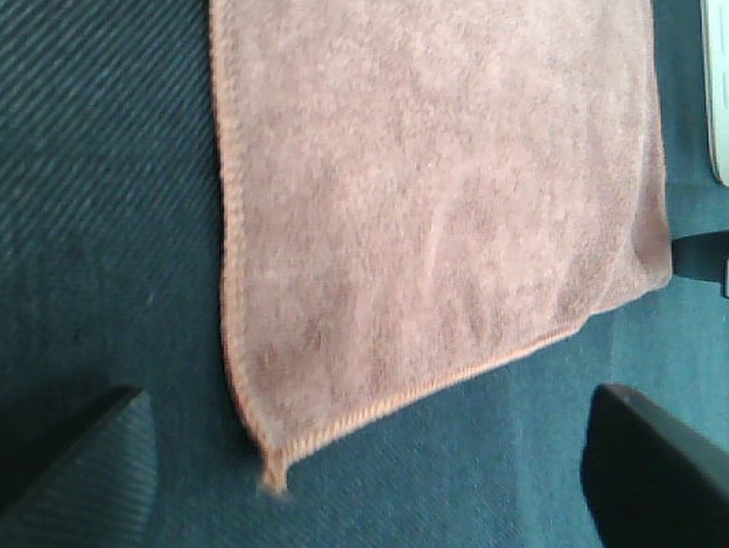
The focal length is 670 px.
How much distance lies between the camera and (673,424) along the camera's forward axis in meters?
0.103

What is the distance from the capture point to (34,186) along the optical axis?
12.2 cm

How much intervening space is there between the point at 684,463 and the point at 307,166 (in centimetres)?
11.5

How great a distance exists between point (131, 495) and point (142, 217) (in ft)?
0.181

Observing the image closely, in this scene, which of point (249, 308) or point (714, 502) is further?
point (249, 308)

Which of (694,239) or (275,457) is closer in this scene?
(275,457)

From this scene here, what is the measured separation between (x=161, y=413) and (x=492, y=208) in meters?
0.149

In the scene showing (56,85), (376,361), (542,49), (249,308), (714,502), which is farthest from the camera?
(542,49)

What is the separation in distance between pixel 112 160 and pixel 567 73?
0.232 metres

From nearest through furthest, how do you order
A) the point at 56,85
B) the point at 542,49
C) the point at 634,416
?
the point at 634,416
the point at 56,85
the point at 542,49

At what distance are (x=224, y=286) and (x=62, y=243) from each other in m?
0.038

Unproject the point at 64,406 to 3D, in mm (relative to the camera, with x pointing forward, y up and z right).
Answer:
(126, -24, -55)

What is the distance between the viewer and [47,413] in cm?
12.3

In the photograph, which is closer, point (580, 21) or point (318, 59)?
point (318, 59)

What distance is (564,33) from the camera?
0.992 ft

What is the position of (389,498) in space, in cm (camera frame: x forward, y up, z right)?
(19.9, -6.5, 0.7)

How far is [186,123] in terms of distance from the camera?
147mm

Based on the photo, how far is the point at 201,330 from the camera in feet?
0.489

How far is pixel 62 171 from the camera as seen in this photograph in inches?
4.94

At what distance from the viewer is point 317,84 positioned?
0.177 metres

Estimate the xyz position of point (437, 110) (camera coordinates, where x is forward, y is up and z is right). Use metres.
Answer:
(0.221, 0.054, 0.024)

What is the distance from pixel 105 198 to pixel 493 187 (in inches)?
6.07

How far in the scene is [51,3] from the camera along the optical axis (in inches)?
4.89
